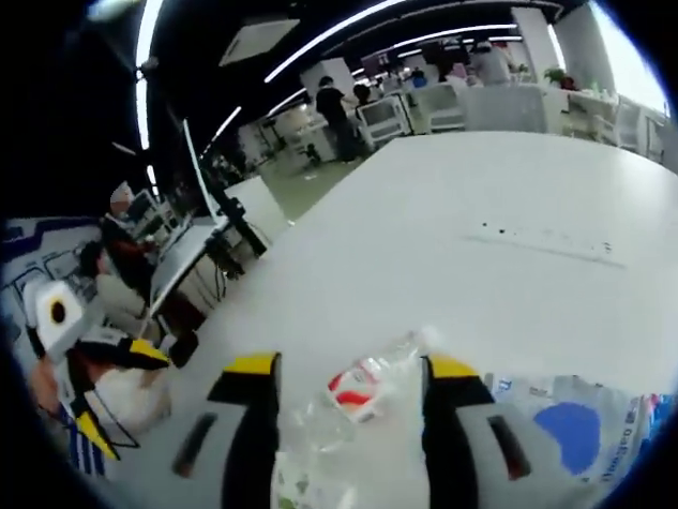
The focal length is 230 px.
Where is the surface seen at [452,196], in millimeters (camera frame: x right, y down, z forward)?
(227, -118, 400)

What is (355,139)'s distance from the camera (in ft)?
10.40

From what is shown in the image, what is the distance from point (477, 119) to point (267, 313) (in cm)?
121.5

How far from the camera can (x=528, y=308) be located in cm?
18.3

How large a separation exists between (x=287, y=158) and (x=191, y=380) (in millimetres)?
5112

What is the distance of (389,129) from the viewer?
7.832 feet

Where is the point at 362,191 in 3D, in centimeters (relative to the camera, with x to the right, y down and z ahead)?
(6.3, -17.2, 59.1)

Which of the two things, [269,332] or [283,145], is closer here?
[269,332]

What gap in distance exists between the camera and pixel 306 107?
4.74m

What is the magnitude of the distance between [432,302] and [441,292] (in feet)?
0.07

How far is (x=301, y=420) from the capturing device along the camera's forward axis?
20.9cm

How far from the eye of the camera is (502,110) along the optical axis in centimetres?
68.2

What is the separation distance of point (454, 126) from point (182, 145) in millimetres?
2357

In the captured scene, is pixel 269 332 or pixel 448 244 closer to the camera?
pixel 448 244

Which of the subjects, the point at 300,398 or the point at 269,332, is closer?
the point at 300,398

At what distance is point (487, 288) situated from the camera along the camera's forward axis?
0.23 meters

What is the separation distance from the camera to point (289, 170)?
15.187 ft
